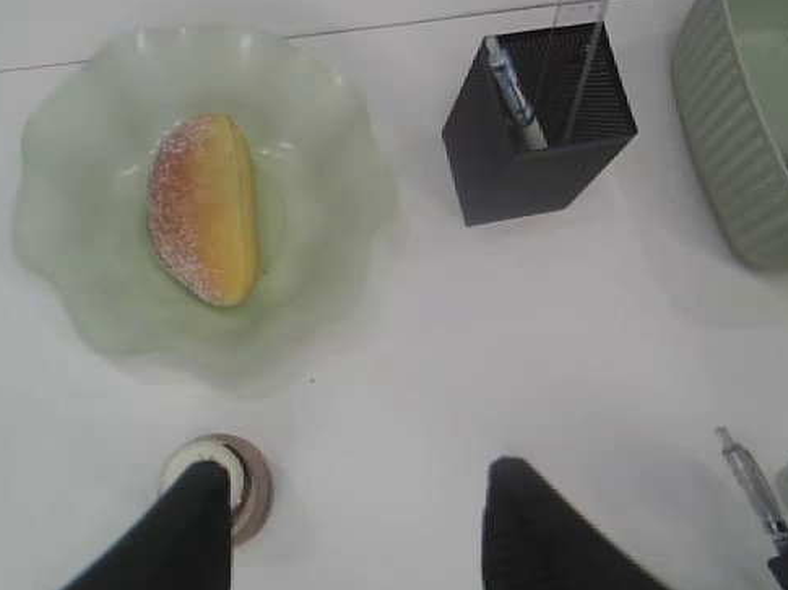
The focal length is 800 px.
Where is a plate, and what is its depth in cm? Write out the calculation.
Position in the image: (67, 163)
Endpoints: (61, 306), (348, 79)
Size in pixels = sqrt((348 - 61)^2 + (306 - 79)^2) = 366 px
True size: about 21.7 cm
Depth = focal length * true size / size in pixels = 800 * 21.7 / 366 = 47.4 cm
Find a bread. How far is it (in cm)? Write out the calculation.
Position in the image: (207, 208)
Endpoints: (192, 118), (211, 304)
Size in pixels = sqrt((211 - 192)^2 + (304 - 118)^2) = 187 px
True size: about 11.0 cm
Depth = focal length * true size / size in pixels = 800 * 11.0 / 187 = 47.1 cm
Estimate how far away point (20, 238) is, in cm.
44.9
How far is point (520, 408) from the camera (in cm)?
49.9
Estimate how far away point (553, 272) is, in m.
0.526
